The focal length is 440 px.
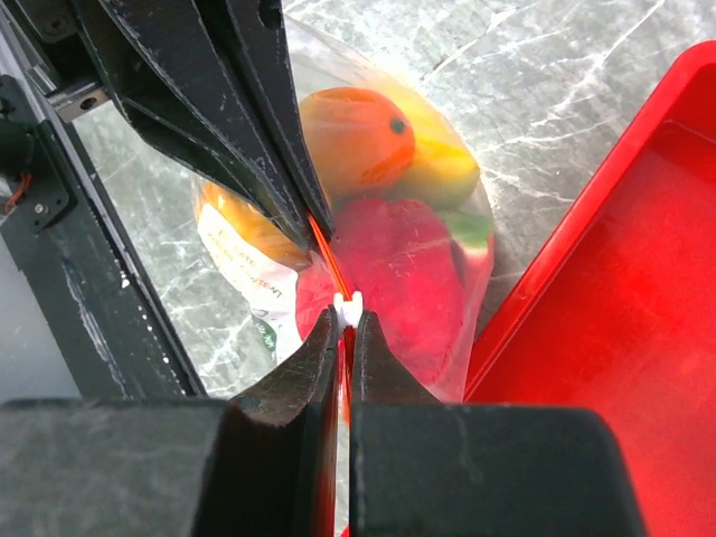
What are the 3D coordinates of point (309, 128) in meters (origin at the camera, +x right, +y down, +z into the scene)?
(-0.025, -0.060, 0.192)

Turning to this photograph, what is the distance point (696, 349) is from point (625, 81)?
0.677 ft

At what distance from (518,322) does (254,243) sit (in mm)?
212

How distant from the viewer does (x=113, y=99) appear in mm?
150

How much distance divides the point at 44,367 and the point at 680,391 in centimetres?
62.1

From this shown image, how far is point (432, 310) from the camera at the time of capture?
17.3 centimetres

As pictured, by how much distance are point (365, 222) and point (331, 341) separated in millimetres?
81

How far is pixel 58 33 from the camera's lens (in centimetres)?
11.3

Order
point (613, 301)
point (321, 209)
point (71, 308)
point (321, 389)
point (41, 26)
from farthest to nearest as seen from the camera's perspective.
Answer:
point (71, 308) > point (613, 301) > point (321, 209) > point (41, 26) > point (321, 389)

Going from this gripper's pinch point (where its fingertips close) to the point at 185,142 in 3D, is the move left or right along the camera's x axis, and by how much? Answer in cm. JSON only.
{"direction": "left", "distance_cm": 6.3}

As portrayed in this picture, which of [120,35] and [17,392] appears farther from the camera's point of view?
[17,392]

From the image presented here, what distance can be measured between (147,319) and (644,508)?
0.472m

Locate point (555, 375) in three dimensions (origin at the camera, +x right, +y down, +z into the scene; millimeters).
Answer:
(146, 84, 337)

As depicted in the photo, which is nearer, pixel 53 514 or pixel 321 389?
pixel 53 514

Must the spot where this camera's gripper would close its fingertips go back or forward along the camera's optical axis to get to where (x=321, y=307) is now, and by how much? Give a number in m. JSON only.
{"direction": "forward", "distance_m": 0.020}

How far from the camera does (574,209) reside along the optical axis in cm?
27.2

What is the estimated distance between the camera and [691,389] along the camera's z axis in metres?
0.310

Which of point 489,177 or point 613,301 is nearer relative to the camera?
point 613,301

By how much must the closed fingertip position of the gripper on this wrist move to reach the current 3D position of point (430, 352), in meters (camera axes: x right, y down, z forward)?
(0.029, 0.014, 0.016)

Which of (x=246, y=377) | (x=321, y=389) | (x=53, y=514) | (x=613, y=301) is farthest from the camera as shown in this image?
(x=246, y=377)

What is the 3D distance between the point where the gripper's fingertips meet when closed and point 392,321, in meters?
0.021

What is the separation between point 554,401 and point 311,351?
0.293 meters

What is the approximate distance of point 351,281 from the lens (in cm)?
16.2

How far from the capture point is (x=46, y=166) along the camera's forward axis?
1.643 feet

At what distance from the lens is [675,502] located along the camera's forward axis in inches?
12.21

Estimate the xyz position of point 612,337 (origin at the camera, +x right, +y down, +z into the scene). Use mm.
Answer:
(184, 53, 326)

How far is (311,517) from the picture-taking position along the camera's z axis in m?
0.068
